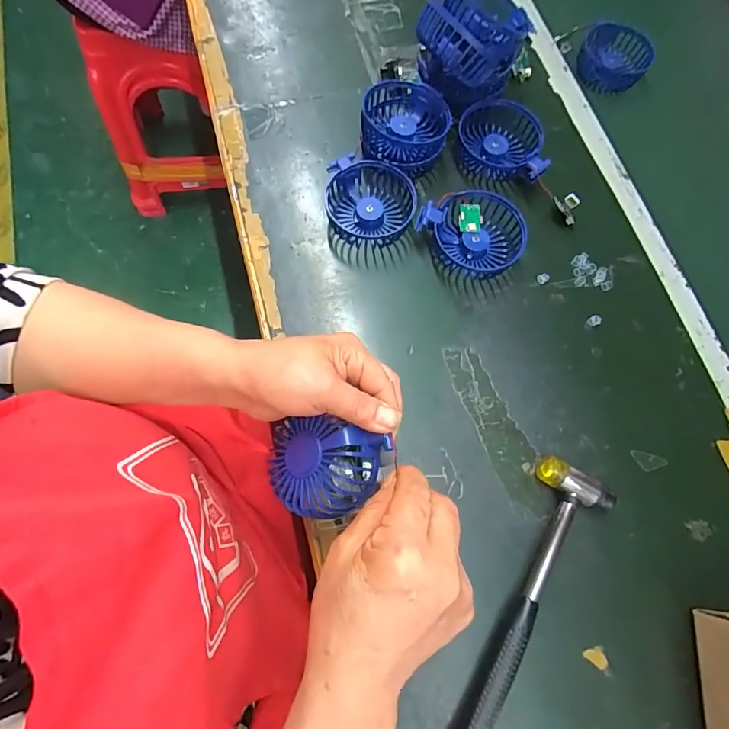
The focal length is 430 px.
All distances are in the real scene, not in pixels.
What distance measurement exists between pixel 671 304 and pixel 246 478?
0.472m

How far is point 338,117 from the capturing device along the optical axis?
0.480 m

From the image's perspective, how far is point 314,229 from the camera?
443mm

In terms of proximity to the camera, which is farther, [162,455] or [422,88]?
[422,88]

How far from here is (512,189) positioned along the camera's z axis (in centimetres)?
45.6

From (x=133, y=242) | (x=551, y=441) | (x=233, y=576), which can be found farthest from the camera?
(x=133, y=242)

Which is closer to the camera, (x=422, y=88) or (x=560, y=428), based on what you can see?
(x=560, y=428)

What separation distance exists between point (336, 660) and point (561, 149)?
1.699 ft

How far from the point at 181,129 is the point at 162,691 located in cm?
155.2

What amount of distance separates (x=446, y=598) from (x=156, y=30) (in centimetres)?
100.5

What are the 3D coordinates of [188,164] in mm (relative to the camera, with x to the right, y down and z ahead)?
(-437, -498, 1071)

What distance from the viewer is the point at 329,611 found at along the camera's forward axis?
0.731ft

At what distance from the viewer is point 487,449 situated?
0.384 m

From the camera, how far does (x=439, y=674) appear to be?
0.331m

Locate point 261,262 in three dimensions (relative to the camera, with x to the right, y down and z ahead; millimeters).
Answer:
(-103, -102, 431)

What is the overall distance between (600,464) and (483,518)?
118mm

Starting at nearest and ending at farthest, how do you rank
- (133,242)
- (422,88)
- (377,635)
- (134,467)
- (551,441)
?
(377,635)
(134,467)
(551,441)
(422,88)
(133,242)

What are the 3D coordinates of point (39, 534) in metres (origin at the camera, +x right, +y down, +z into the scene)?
(-0.150, 0.078, 0.198)

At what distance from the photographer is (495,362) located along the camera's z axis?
41.2 centimetres

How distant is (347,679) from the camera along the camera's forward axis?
0.704 ft

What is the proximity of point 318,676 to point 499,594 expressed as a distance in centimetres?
18.3

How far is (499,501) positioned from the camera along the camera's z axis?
1.218ft

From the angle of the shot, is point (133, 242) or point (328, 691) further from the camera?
point (133, 242)
